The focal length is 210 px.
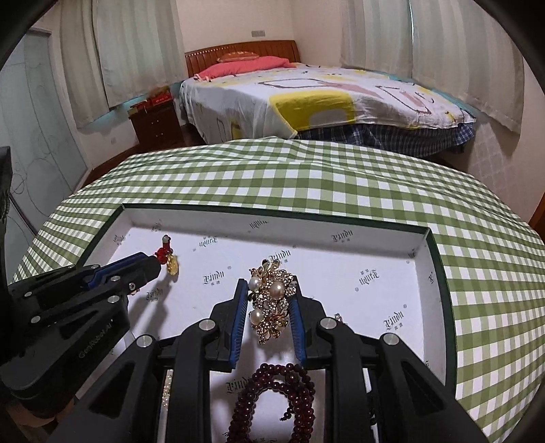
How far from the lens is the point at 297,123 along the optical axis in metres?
0.391

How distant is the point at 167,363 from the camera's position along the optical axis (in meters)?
0.061

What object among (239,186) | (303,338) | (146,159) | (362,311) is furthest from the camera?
(146,159)

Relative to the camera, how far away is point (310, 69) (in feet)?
4.421

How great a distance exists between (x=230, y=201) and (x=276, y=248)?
0.092m

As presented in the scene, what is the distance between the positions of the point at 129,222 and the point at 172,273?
115 millimetres

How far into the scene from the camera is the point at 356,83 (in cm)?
58.1

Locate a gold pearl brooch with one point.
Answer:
(273,300)

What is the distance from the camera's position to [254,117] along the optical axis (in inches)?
16.67

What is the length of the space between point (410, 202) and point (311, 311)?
20.0cm

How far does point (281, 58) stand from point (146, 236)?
7.258 feet

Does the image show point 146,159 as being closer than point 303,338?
No

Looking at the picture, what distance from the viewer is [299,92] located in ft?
1.274

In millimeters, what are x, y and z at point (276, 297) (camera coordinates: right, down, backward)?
(6, 36, -113)

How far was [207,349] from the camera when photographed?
0.066m

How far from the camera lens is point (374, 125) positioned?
1.498 feet

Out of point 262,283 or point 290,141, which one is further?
point 290,141

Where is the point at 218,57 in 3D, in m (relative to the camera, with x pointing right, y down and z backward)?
(-0.502, -1.893, -1.596)
